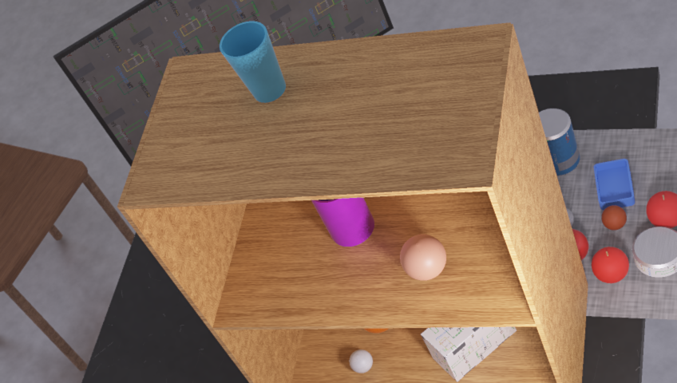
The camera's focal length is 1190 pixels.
(1) How far does the ball seen at (423, 257) lie from the point of view of this shot? Report lengths in m. Leave out the unit.
Solution: 1.69
(2) The ball seen at (423, 257) to point (171, 191), how far? Report lengths in m. Leave out the unit.
Solution: 0.37
(3) what is distance of the can seen at (656, 251) to the camera
Report lengths in m. Leave out the unit.
Solution: 1.98
(4) the camera and point (512, 140) less than 1.2 m apart? Reply YES or NO.
Solution: NO
(5) How far apart, point to point, are the cup seen at (254, 60) and the can seen at (656, 251)? Report lengths in m. Leave out the unit.
Solution: 0.81
(6) I'm trying to tell which is farther from the camera, the cup seen at (254, 60) or point (560, 268).
Solution: point (560, 268)
